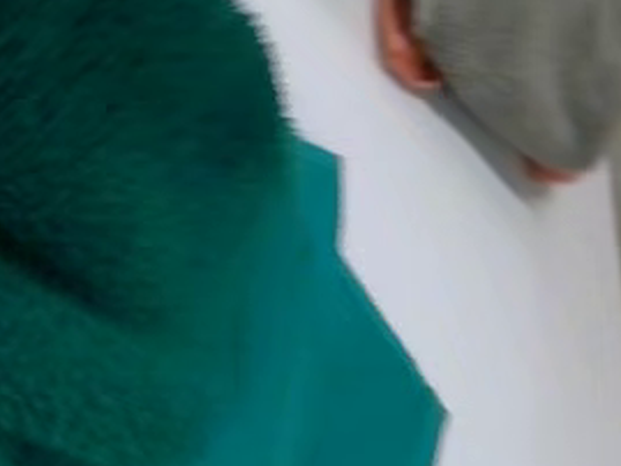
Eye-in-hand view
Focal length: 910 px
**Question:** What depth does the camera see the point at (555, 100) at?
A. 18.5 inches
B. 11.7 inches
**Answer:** A

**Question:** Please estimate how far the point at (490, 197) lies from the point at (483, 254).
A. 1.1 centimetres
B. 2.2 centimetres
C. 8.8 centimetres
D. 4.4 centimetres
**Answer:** D

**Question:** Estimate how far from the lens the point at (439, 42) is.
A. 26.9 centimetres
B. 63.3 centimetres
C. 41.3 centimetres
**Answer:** C

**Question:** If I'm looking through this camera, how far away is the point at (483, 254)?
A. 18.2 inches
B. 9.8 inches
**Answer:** A

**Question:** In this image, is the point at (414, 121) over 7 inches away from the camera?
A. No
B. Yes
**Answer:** B

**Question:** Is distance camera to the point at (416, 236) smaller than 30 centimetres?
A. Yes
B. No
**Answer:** B

